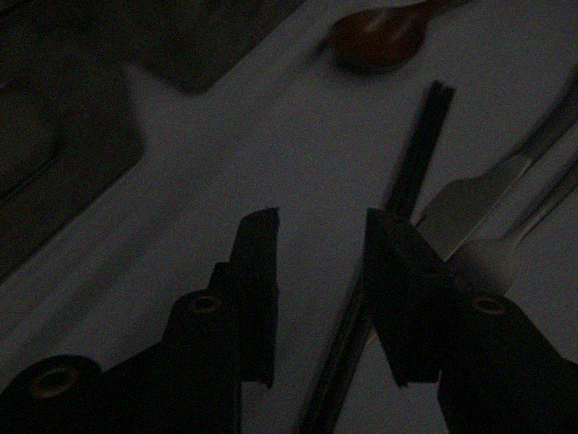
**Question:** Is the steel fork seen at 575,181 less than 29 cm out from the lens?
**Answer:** yes

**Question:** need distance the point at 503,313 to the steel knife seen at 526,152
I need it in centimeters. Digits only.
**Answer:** 15

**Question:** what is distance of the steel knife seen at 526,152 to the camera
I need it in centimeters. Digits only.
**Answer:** 19

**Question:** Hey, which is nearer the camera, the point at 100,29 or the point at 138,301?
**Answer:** point at 100,29

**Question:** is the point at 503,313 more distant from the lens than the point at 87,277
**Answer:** no

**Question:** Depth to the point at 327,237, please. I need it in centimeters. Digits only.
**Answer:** 16

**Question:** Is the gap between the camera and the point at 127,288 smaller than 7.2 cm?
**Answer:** no

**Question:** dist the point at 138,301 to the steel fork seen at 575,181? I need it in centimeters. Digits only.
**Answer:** 20

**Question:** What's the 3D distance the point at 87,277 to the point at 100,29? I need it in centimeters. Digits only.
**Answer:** 8

